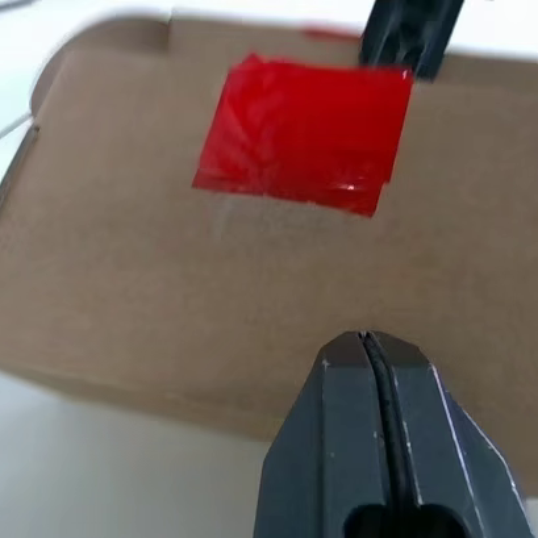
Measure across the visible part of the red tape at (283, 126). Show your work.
True span ≈ 4.3 cm
Endpoints: (215, 115), (398, 145)
Span in pixels = √((398 - 215)² + (145 - 115)²) = 185 px
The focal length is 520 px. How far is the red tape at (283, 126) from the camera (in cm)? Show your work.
Distance = focal length × true span / span in pixels = 520 × 4.3 / 185 = 12.1 cm
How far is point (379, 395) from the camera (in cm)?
7.1
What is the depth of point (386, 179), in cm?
11.1
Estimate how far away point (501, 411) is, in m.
0.10
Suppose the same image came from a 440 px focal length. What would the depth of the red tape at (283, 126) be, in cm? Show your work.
Distance = focal length × true span / span in pixels = 440 × 4.3 / 185 = 10.2 cm
